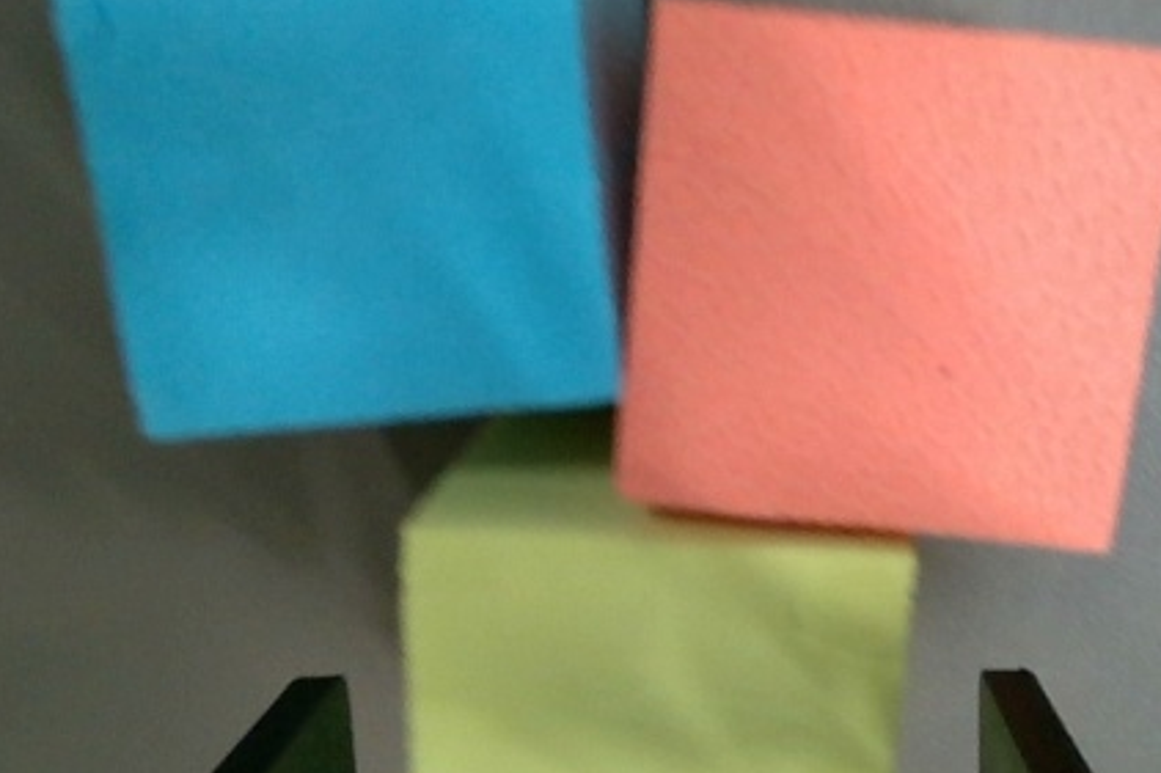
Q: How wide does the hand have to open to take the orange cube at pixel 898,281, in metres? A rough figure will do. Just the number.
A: 0.06
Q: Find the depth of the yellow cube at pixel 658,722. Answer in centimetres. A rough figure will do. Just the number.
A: 14
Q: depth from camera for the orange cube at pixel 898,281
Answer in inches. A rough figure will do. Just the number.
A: 5
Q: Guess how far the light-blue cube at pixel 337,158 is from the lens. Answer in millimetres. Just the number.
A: 120
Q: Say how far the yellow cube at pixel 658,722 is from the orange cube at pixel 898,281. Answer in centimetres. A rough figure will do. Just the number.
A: 6
